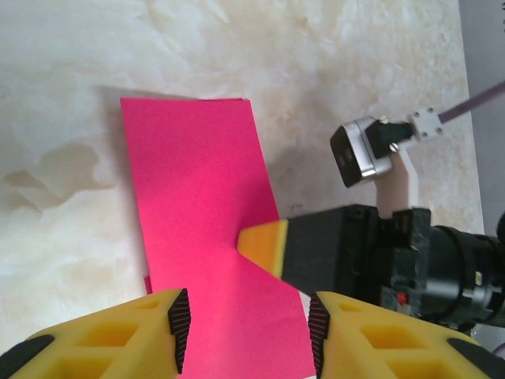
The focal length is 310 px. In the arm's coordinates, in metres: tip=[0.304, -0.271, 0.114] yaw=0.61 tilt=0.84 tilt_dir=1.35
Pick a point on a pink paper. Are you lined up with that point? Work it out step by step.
Pink paper: pixel (202, 185)
Where the gripper would land if lowered straight down: (135, 263)
Offset right in the picture ≈ 0.037 m
Offset up in the picture ≈ 0.045 m
Picture right, in the arm's axes = (cos(yaw), sin(yaw)) = (cos(0.61), sin(0.61)) = (0.820, 0.573)
Picture up, in the arm's axes = (-sin(yaw), cos(yaw)) = (-0.573, 0.820)
Move = offset right · picture right + offset up · picture up = 0.037 · (0.820, 0.573) + 0.045 · (-0.573, 0.820) = (0.005, 0.058) m
New position = tip + move = (0.304, -0.271) + (0.005, 0.058) = (0.309, -0.213) m
Length of the move = √(0.005² + 0.058²) = 0.058 m
Lined up (within 0.02 m)? 0.058 ≥ 0.02, so no
